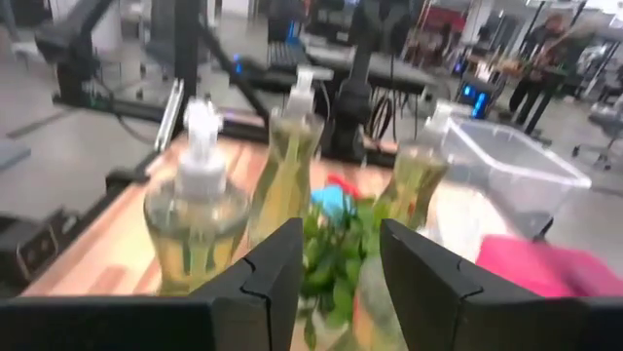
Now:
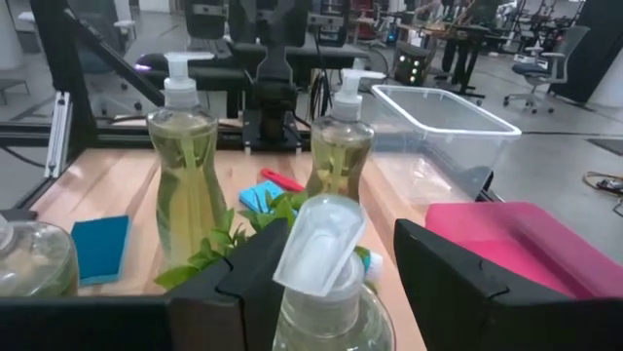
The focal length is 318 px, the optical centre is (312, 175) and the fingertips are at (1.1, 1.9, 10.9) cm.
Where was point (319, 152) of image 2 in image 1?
[402, 168]
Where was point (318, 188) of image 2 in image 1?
[393, 198]
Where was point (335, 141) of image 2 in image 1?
[417, 161]
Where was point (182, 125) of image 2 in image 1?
[296, 125]
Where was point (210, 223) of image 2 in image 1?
[295, 212]
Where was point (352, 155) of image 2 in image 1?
[431, 175]
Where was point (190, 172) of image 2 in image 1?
[290, 165]
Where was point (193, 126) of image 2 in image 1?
[303, 128]
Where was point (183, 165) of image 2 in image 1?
[286, 158]
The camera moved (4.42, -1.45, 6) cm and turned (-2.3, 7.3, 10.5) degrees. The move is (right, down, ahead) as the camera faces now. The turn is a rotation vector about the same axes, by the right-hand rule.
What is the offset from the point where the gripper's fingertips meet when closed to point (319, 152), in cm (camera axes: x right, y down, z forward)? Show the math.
Same point in image 1: (402, 168)
Lens distortion: small
With the camera's turn undone = (402, 168) rotated by (2.3, -7.3, -10.5) degrees = (356, 143)
Shift in x = 356 - 319 = 37 px
Pixels from centre = 356 - 312 = 44 px
Depth = (focal length · move right - pixels from centre · move ahead) / shift = (318 · 4.42 - 44 · 6) / 37 = (1405.56 - 264) / 37 = 1141.56 / 37 = 30.9 cm
Right of the camera = (x - centre x) · depth / focal length = (319 - 312) · 30.9 / 318 = 0.7 cm
Down from the camera = (y - centre y) · depth / focal length = (152 - 175) · 30.9 / 318 = -2.2 cm
From the fingertips = (right, down, depth) - fingertips = (0.7, -2.2, 30.9) - (1.1, 1.9, 10.9) = (-0.4, -4.1, 20.0) cm
Would the fingertips close on that exact spot? no
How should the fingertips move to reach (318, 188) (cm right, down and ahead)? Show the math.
Same point in image 1: (393, 198)
Lens distortion: small
With the camera's turn undone = (393, 198) rotated by (2.3, -7.3, -10.5) degrees = (353, 174)
Shift in x = 353 - 318 = 35 px
Pixels from centre = 353 - 312 = 41 px
Depth = (focal length · move right - pixels from centre · move ahead) / shift = (318 · 4.42 - 41 · 6) / 35 = (1405.56 - 246) / 35 = 1159.56 / 35 = 33.1 cm
Right of the camera = (x - centre x) · depth / focal length = (318 - 312) · 33.1 / 318 = 0.6 cm
Down from the camera = (y - centre y) · depth / focal length = (188 - 175) · 33.1 / 318 = 1.4 cm
From the fingertips = (right, down, depth) - fingertips = (0.6, 1.4, 33.1) - (1.1, 1.9, 10.9) = (-0.5, -0.5, 22.2) cm
Would the fingertips close on that exact spot? no
